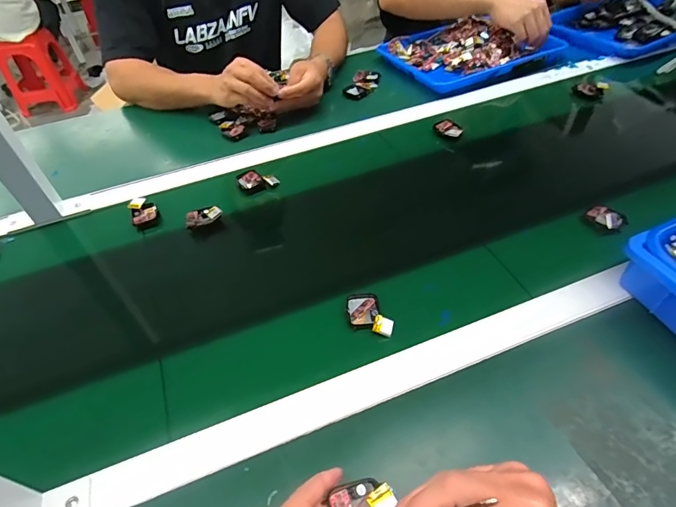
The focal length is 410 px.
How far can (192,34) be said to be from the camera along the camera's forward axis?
2.905 feet

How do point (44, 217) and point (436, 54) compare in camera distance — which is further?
point (436, 54)

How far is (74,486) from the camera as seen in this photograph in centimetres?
34.5

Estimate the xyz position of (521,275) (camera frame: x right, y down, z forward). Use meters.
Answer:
(0.276, 0.033, 0.625)

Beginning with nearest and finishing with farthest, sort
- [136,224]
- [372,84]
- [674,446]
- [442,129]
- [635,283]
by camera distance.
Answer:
[674,446] → [635,283] → [136,224] → [442,129] → [372,84]

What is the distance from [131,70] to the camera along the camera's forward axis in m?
0.779

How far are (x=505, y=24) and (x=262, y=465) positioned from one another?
2.980 ft

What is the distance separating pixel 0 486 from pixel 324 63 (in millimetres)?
780

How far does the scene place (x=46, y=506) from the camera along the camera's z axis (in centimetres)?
33.2

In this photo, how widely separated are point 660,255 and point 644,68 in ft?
2.973

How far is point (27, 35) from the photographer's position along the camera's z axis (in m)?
2.083

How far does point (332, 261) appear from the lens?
0.908 meters

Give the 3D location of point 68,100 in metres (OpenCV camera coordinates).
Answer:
(-1.588, -0.903, 2.375)

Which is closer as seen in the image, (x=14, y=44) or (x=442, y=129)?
(x=442, y=129)

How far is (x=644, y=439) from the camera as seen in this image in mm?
365

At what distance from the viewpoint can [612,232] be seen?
0.534m

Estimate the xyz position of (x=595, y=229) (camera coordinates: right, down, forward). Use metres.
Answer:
(0.335, -0.030, 0.548)

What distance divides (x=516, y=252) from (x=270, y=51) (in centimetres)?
74.6

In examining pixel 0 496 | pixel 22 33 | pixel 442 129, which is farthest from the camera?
pixel 22 33

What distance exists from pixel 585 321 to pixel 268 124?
571 mm

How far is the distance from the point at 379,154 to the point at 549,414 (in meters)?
0.495

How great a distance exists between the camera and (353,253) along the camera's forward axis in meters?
0.893

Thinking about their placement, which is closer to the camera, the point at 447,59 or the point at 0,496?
the point at 0,496
